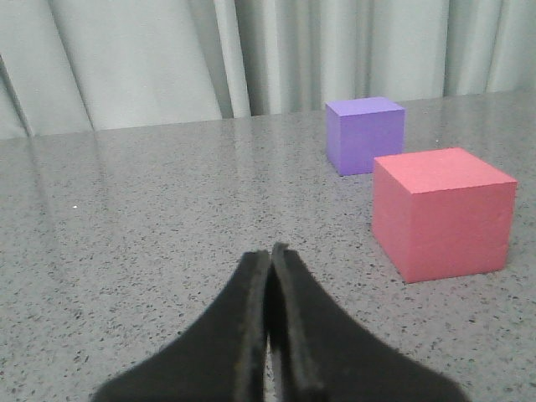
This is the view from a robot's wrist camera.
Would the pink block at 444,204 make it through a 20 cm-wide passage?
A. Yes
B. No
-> A
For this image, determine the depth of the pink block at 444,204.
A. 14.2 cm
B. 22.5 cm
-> B
